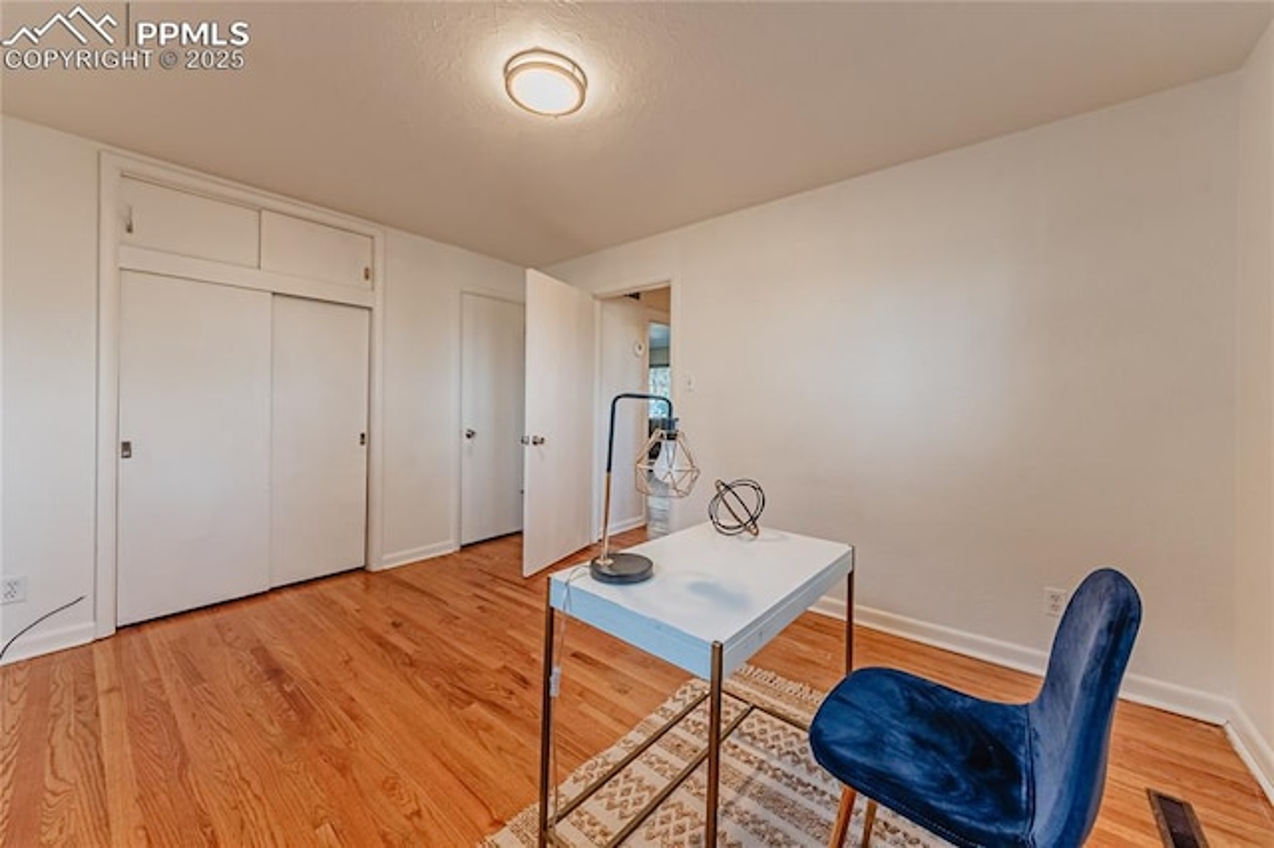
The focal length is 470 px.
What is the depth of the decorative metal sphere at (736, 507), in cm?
166.9
